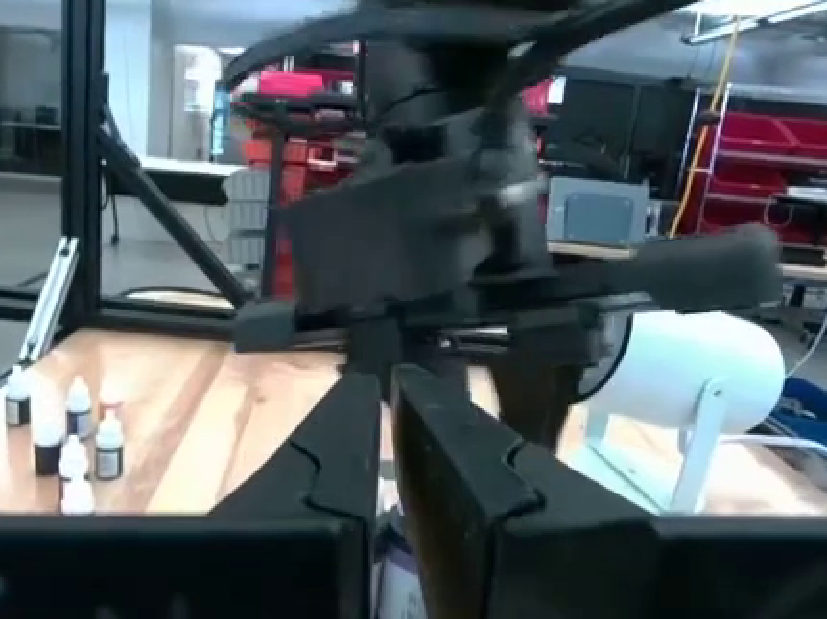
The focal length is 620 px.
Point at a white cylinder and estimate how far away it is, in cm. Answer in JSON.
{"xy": [682, 351], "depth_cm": 40.6}
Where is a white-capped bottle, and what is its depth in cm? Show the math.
Pixel: (112, 439)
Endpoints: (109, 412), (109, 480)
Size in pixels = 480 - 412 = 68 px
Actual size ≈ 4.8 cm
Depth = focal length × actual size / size in pixels = 620 × 4.8 / 68 = 43.8 cm
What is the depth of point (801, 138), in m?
3.946
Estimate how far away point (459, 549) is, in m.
0.071
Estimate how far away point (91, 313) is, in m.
0.739
